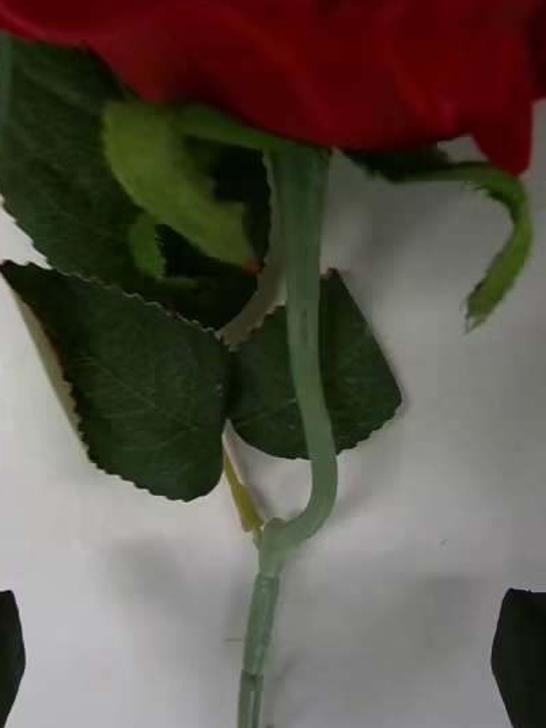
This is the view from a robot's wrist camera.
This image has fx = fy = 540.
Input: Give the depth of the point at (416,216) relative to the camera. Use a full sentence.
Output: Judging by eye, the point at (416,216) is 3.8 in from the camera.
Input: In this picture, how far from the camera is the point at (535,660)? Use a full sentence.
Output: The range from the camera to the point at (535,660) is 3.5 in.
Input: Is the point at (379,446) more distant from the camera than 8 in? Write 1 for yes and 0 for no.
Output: 0
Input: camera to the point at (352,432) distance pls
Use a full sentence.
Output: The point at (352,432) has a depth from the camera of 4.2 in.
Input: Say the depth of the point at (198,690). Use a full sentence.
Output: Relative to the camera, the point at (198,690) sits at a depth of 5.8 in.
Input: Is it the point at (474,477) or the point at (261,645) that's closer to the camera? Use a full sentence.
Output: Looking at the point at (474,477) and the point at (261,645), what sits nearer the lens is the point at (474,477).
